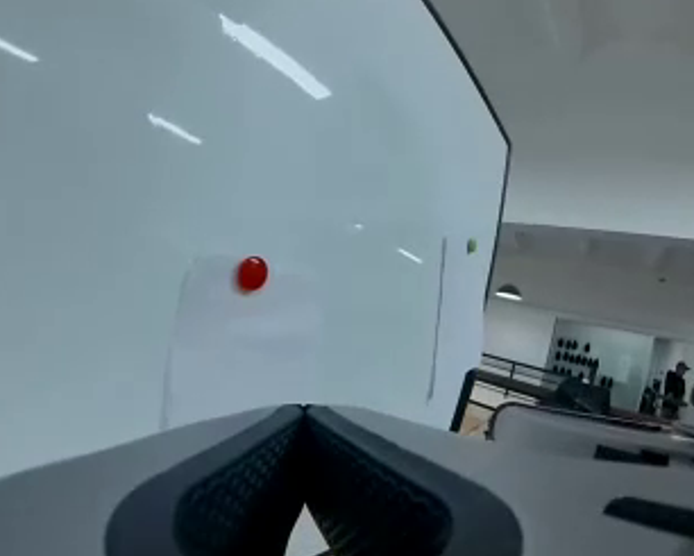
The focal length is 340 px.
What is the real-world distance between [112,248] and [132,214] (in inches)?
1.07

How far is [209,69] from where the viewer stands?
0.223m

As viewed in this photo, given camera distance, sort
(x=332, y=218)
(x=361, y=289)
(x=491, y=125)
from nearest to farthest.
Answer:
(x=332, y=218) → (x=361, y=289) → (x=491, y=125)

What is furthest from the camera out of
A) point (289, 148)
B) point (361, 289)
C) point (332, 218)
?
point (361, 289)

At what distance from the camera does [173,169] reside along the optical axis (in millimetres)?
221

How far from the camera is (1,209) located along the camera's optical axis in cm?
14.1

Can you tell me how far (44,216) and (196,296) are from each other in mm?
124

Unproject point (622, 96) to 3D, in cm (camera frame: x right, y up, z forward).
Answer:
(235.5, 143.3, 223.3)

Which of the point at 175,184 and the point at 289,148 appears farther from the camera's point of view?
the point at 289,148

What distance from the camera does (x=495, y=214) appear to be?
75.8cm

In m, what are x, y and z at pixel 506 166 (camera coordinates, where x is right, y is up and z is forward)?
(0.407, 0.271, 0.799)

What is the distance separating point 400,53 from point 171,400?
486 mm

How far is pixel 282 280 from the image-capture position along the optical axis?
0.317 metres

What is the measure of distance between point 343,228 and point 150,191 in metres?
0.209

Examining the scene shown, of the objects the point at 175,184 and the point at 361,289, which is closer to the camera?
the point at 175,184

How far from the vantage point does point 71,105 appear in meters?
0.159

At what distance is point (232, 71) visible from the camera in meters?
0.239

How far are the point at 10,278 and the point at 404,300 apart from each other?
0.444 m

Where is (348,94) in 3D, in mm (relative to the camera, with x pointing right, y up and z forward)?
(4, 202, 344)

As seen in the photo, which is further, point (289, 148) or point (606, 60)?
point (606, 60)

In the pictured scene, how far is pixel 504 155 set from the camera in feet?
2.558

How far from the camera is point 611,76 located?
219.2 cm

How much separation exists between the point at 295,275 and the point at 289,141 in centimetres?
12.8
